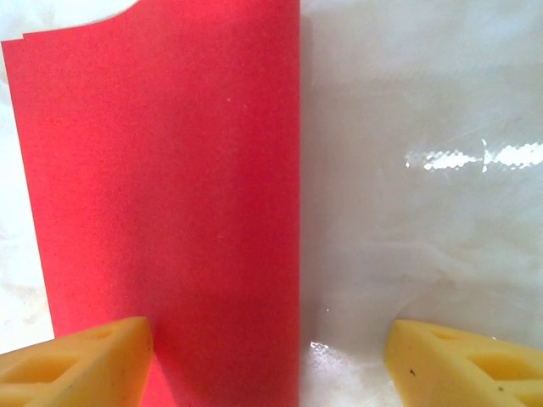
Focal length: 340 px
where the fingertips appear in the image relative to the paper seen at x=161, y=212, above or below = below
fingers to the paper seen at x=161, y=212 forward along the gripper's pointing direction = 11 millimetres
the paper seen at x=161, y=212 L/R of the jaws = left
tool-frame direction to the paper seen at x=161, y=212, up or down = up
